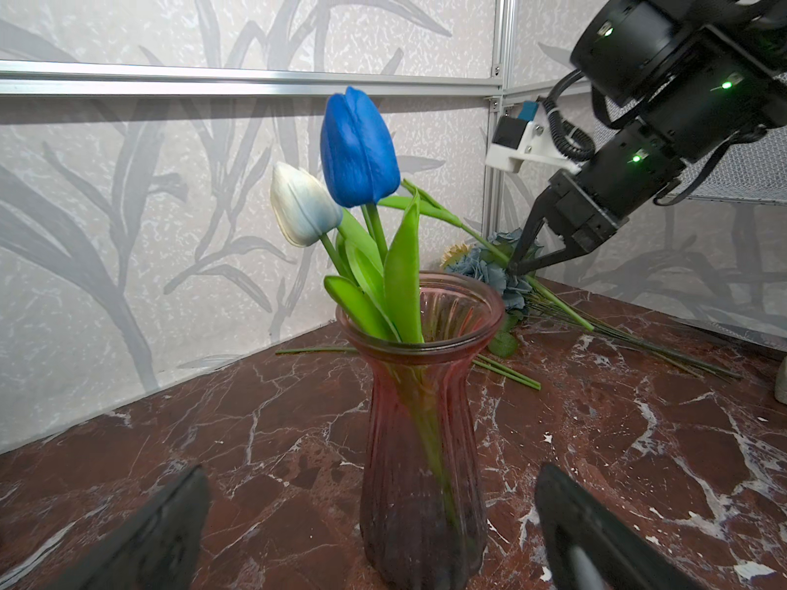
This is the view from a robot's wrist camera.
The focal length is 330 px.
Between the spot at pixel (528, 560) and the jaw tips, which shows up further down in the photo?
The spot at pixel (528, 560).
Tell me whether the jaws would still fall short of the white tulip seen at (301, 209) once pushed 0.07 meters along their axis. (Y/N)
Y.
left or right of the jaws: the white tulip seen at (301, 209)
Left.
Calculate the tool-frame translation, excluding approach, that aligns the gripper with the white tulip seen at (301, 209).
Left 3.7 centimeters, then up 4.6 centimeters.
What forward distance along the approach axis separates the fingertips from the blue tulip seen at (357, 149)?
Roughly 6.7 centimeters.
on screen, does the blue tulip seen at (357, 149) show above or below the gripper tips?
Above.
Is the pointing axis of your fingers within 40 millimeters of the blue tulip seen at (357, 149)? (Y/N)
N.
